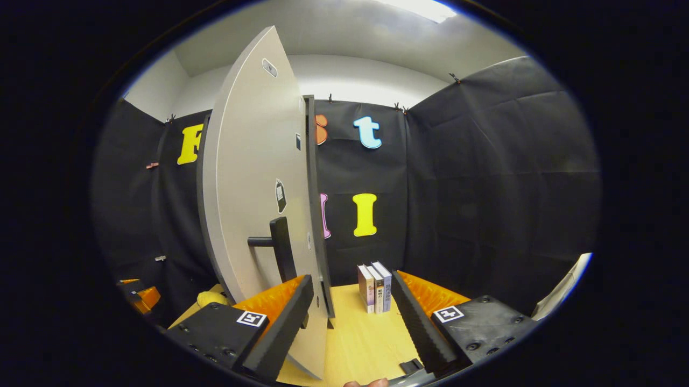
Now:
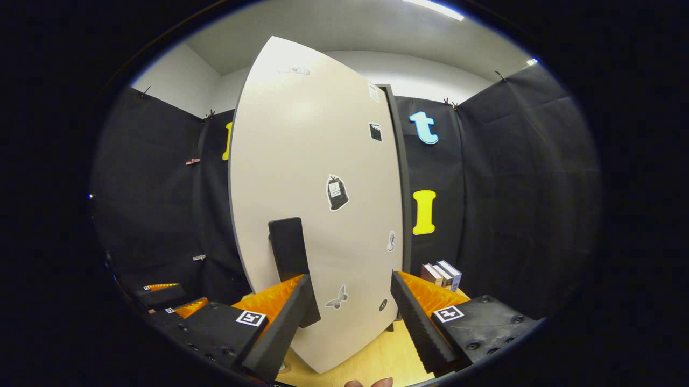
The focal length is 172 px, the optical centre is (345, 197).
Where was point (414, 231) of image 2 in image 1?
[354, 233]
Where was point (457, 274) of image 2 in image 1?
[388, 275]
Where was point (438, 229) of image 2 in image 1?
[380, 231]
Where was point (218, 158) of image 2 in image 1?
[174, 162]
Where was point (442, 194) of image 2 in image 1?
[384, 197]
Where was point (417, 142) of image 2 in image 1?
[359, 147]
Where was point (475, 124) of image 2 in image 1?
[422, 128]
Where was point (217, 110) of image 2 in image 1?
[177, 115]
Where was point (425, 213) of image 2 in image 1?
[366, 215]
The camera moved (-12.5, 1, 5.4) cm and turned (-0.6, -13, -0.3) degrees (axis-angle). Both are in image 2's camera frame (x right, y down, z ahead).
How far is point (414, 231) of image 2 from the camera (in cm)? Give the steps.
Match in image 1: (354, 233)
Lens distortion: too large to triangulate
Estimated depth ≈ 100.9 cm
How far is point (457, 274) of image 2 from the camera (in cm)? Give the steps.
Match in image 1: (388, 275)
Lens distortion: too large to triangulate
Estimated depth ≈ 47.0 cm
